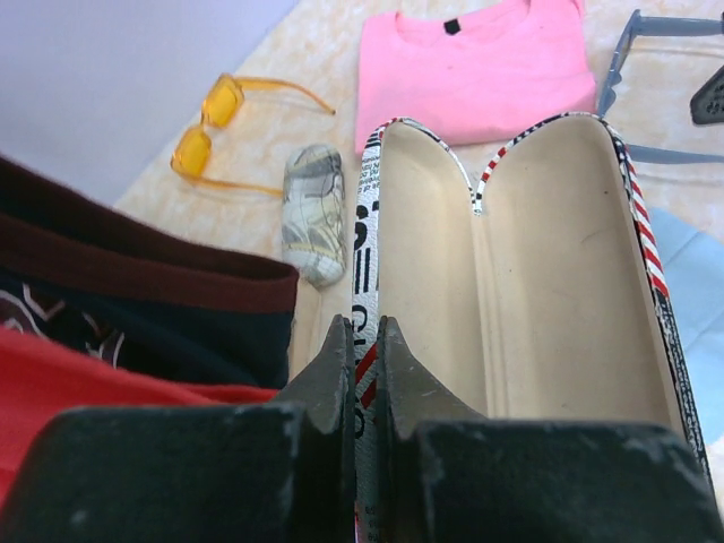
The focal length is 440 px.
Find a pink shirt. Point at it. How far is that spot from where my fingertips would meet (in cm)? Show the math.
Where the fingertips would meet: at (370, 329), depth ≈ 14.9 cm
Pink shirt: at (506, 67), depth ≈ 44.4 cm
Ahead = object depth − fingertip depth = 44.4 − 14.9 = 29.5 cm
Right of the fingertips ≈ 13.9 cm
Down from the fingertips ≈ -22.6 cm
Distance = √(ahead² + right² + down²) = √(29.5² + 13.9² + (-22.6)²) = 39.7 cm
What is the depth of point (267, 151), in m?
0.527
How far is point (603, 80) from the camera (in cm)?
42.8
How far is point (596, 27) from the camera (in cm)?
45.7
